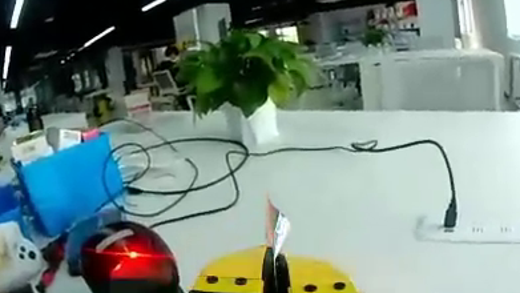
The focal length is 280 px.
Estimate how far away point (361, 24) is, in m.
5.16
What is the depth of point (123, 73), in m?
4.87
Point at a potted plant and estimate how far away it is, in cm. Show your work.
Pixel: (246, 75)
Edge pixels: (200, 51), (285, 102)
Size in pixels = √((285 - 200)² + (102 - 51)²) = 99 px
Physical size ≈ 24.8 cm
Distance from the camera = focal length · physical size / size in pixels = 280 · 24.8 / 99 = 70.1 cm
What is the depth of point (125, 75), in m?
4.93
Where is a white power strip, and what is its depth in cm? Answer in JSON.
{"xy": [500, 235], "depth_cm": 26.1}
